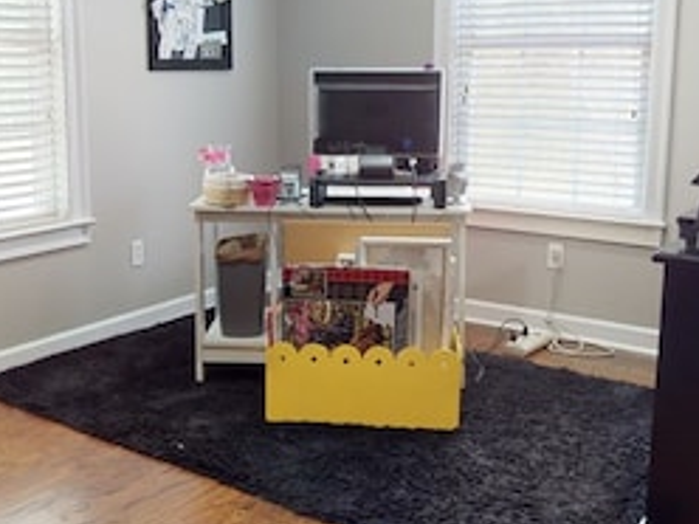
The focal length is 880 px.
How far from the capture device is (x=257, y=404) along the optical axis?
10.4ft

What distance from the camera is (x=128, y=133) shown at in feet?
12.6

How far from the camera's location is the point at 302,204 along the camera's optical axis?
3228 mm

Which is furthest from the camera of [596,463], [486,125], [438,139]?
[486,125]

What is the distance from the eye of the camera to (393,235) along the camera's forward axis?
3427 millimetres

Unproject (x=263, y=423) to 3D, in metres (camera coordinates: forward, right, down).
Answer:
(3.01, -0.30, 0.54)

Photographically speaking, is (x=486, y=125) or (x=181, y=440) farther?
(x=486, y=125)

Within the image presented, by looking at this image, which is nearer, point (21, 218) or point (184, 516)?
point (184, 516)

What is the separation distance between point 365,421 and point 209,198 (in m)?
0.98

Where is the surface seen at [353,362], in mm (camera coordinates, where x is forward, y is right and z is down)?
(2919, 8, 322)

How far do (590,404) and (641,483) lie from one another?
583 millimetres

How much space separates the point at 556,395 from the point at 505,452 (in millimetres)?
549

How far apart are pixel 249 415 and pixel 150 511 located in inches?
25.7

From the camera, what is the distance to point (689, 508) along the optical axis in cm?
223

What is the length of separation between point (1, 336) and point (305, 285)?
4.48 feet

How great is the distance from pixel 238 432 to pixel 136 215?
56.3 inches

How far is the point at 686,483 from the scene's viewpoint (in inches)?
87.3

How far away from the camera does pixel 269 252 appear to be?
11.0 ft

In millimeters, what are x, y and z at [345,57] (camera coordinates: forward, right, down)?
(4390, -27, -1038)

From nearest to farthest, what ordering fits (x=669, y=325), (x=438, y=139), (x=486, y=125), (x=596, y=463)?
1. (x=669, y=325)
2. (x=596, y=463)
3. (x=438, y=139)
4. (x=486, y=125)

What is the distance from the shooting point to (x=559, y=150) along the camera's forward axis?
3920 millimetres

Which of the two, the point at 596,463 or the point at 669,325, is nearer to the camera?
the point at 669,325

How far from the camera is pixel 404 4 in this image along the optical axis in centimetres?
415
